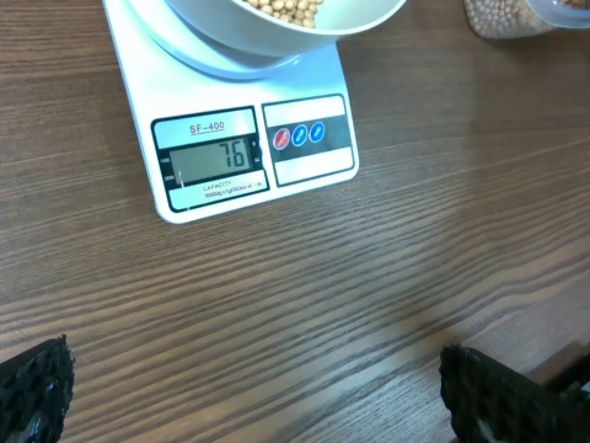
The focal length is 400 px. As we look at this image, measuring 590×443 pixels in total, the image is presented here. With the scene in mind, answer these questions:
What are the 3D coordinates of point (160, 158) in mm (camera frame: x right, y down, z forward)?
(-78, -37, 226)

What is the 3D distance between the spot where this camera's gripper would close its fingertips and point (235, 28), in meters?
0.158

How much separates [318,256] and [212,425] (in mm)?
133

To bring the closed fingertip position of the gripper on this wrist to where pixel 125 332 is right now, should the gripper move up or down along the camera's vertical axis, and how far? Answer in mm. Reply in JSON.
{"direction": "down", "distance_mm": 31}

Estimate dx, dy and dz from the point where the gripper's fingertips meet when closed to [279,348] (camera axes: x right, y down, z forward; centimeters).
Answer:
(-0.3, 5.3, 17.9)

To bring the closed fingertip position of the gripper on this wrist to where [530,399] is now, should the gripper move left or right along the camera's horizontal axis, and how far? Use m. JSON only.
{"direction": "right", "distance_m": 0.049}

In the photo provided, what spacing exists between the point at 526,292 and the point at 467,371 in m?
0.368

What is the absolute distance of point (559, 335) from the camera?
1.402ft

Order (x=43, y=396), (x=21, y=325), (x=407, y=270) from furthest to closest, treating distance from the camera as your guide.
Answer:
(x=407, y=270) → (x=21, y=325) → (x=43, y=396)

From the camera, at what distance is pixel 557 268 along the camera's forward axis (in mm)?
433

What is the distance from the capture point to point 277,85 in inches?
10.31

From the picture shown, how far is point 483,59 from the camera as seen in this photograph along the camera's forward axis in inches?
15.81

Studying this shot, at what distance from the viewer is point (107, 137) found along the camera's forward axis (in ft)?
0.755

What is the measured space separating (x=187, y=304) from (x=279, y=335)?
0.226 feet

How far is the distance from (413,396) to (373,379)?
0.045m

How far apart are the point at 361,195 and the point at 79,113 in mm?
205

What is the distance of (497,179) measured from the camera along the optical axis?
0.397 metres

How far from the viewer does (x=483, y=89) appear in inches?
15.68

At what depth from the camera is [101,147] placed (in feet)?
0.749

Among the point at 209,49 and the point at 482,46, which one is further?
the point at 482,46

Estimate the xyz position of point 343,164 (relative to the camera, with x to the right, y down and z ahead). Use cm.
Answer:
(3.4, -4.1, 29.2)

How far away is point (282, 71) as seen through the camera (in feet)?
0.868

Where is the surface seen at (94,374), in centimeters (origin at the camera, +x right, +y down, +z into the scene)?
(-11.4, 8.7, 21.8)

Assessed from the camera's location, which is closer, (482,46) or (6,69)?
(6,69)

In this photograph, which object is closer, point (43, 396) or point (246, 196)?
point (43, 396)

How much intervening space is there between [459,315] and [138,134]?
301 mm

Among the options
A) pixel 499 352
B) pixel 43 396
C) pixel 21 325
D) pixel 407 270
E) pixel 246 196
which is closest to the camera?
pixel 43 396
